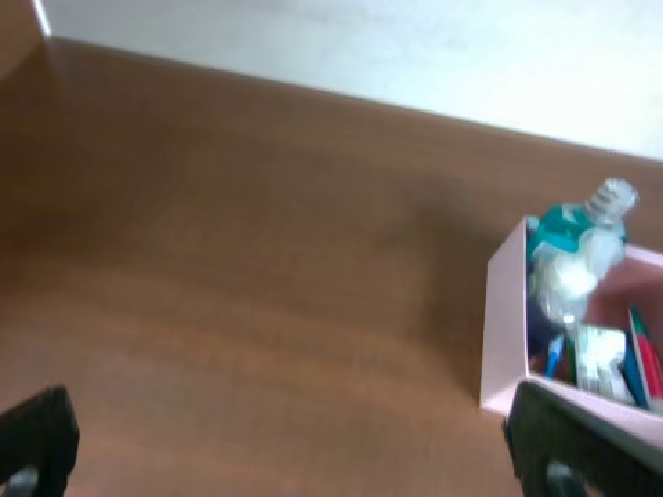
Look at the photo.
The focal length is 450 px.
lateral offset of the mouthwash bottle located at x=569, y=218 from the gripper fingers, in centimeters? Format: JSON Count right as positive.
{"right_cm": 26.7}
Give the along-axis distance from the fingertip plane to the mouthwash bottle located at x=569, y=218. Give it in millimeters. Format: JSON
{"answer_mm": 336}
